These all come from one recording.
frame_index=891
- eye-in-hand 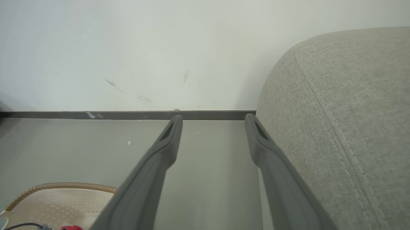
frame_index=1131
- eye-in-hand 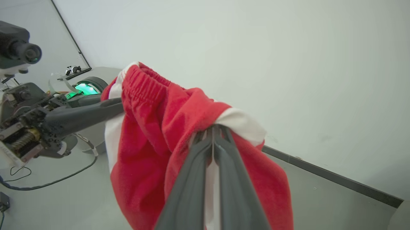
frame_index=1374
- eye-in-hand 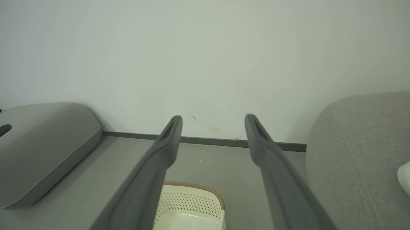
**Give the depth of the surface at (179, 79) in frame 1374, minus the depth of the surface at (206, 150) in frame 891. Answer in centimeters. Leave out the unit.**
13.4

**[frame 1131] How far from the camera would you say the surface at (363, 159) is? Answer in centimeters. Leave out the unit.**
40.4

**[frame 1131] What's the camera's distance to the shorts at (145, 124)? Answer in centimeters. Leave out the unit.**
11.0

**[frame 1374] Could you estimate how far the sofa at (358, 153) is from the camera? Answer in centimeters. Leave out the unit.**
23.4

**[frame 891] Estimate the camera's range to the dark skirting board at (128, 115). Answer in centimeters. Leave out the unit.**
61.2

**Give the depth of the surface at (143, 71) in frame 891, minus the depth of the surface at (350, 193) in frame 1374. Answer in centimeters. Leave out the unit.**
23.4

